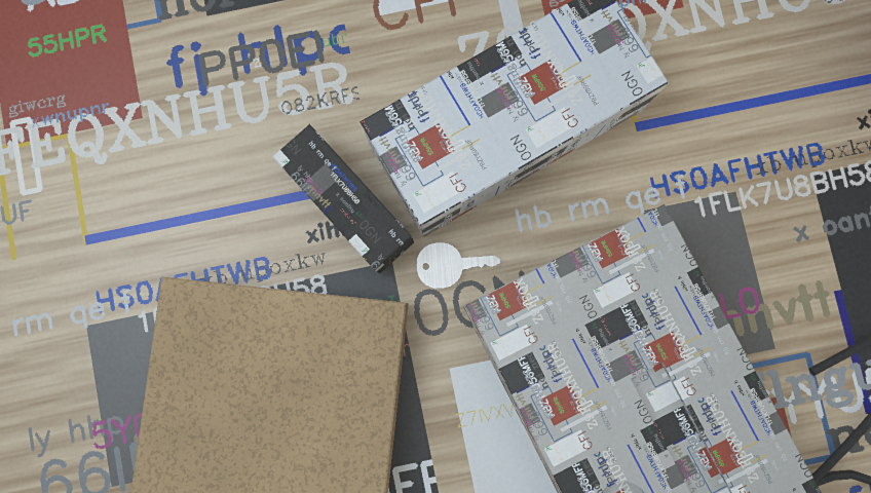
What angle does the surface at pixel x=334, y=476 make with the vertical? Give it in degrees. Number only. 90
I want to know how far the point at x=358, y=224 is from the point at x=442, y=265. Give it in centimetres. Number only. 5.8
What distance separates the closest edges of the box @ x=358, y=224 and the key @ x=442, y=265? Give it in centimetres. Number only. 0.6
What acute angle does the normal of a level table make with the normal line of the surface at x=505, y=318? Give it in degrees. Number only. 0
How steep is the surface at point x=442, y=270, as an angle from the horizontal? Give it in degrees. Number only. 0
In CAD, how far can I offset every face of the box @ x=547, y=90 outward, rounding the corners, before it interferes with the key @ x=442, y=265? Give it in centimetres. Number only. 0.6
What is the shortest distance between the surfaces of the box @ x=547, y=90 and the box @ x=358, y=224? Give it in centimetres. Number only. 0.6
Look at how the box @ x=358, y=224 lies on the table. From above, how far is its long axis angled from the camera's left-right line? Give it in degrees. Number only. 48
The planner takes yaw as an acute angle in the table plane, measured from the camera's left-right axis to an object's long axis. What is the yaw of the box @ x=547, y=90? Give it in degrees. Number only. 30
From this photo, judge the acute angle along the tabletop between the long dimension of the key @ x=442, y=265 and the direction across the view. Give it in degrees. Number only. 25
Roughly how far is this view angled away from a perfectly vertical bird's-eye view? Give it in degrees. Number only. 6
